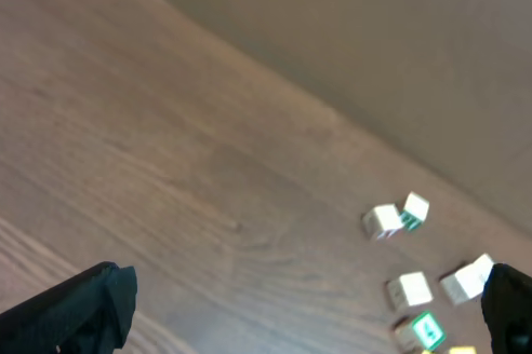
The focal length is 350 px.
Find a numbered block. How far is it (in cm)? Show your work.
Pixel: (407, 288)
Endpoints: (389, 297), (427, 284)
Size in pixels = sqrt((427 - 389)^2 + (297 - 284)^2) = 40 px
Actual size: about 4.3 cm
Distance = focal length * actual size / size in pixels = 350 * 4.3 / 40 = 37.6 cm
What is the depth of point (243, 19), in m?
0.552
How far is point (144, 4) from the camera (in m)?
0.543
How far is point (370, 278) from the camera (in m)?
0.391
